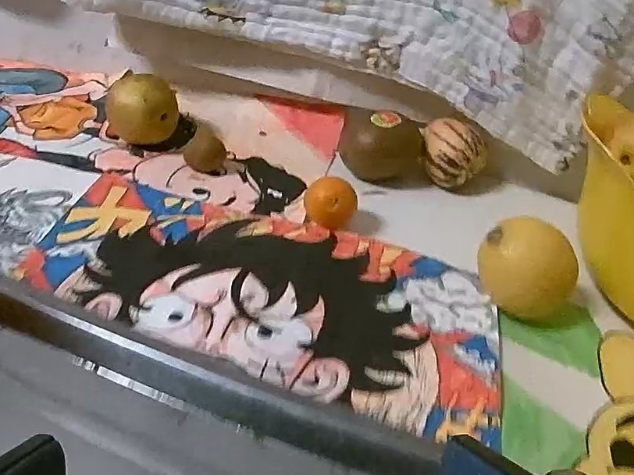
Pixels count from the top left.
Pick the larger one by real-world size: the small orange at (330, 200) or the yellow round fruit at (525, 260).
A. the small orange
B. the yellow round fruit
B
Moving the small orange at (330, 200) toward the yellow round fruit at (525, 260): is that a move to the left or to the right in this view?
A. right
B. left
A
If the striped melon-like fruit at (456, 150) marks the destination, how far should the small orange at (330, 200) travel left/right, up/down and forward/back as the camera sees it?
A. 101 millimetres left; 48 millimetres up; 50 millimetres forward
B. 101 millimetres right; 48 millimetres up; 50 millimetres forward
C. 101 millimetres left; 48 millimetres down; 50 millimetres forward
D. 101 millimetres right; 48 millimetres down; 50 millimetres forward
B
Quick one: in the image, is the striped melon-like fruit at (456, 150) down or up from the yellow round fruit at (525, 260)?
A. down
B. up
B
